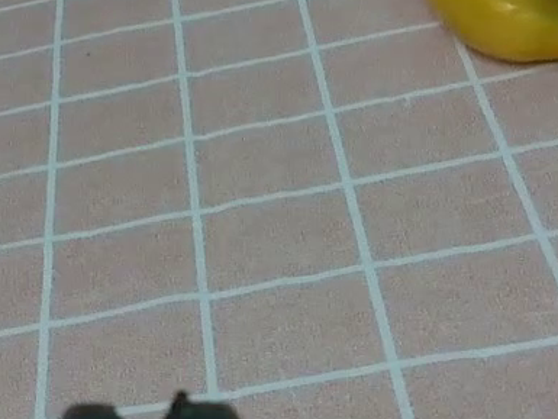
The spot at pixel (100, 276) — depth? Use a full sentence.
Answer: The spot at pixel (100, 276) appears at a camera distance of 380 millimeters.
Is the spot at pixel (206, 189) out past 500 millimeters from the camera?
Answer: Nope.
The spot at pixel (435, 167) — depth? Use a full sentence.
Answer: The spot at pixel (435, 167) lies at roughly 394 millimeters from the camera.
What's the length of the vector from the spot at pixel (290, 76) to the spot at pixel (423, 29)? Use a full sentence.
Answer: Going straight from the spot at pixel (290, 76) to the spot at pixel (423, 29) covers 48 millimeters.
